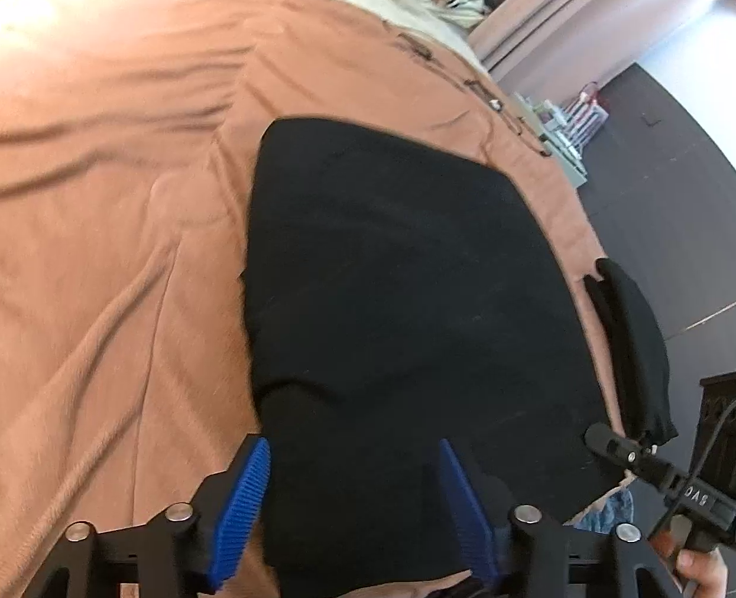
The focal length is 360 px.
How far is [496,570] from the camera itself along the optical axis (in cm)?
5.5

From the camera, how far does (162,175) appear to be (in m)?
0.190

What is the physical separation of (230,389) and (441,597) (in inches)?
9.83

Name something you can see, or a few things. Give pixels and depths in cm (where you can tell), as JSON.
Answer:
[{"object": "black pants", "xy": [405, 303]}, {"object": "pink curtain", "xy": [583, 0]}, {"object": "orange bedsheet", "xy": [50, 231], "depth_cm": 13.1}]

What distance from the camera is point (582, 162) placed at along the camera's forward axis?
1.504m

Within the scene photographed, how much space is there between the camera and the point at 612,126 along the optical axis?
135.1 centimetres

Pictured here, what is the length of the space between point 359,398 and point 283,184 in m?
0.123

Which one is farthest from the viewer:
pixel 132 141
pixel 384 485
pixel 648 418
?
pixel 648 418

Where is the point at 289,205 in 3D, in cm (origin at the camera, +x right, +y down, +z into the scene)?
(-4.0, -5.0, 18.5)

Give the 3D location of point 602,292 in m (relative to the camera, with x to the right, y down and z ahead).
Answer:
(0.377, -0.023, 0.503)

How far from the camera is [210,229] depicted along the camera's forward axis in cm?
19.2

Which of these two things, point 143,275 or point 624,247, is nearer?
point 143,275

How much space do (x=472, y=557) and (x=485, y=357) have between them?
111 mm

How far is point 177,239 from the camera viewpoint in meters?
0.177

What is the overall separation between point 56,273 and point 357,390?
0.154 meters

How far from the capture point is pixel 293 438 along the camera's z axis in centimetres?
13.0

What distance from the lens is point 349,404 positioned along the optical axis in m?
0.138

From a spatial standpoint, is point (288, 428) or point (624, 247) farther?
point (624, 247)
